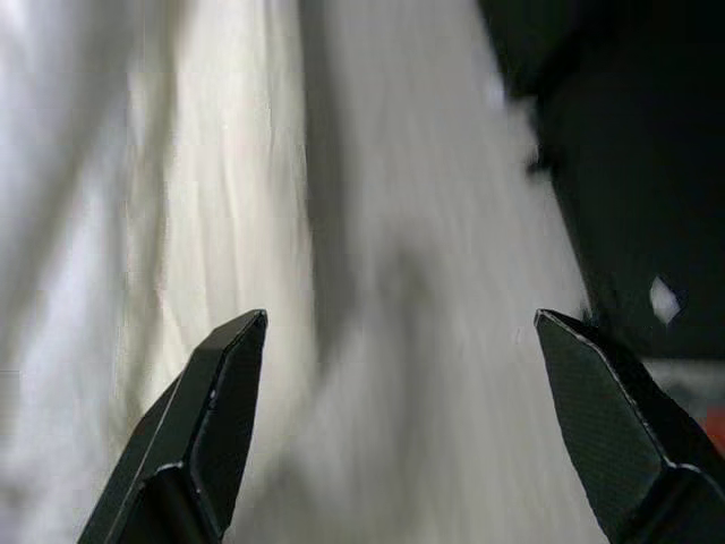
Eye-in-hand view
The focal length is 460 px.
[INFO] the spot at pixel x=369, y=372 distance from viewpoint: 58.3 cm
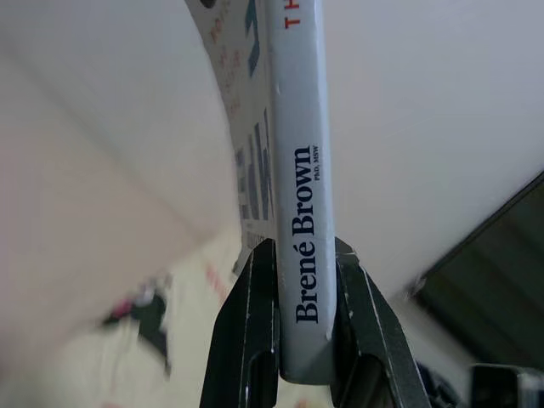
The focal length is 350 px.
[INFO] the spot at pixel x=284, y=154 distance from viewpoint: 6.8 cm
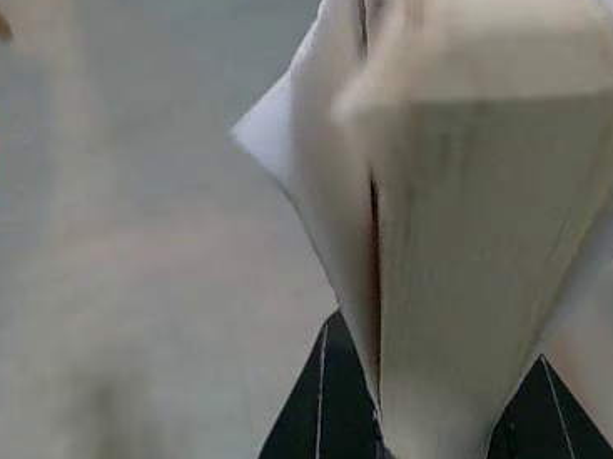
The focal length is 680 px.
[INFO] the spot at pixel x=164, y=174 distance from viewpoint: 93.7 cm
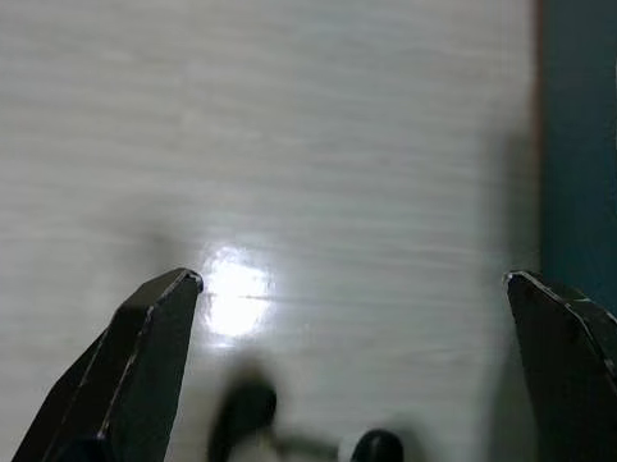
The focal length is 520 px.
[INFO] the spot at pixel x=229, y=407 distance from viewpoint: 60.4 cm
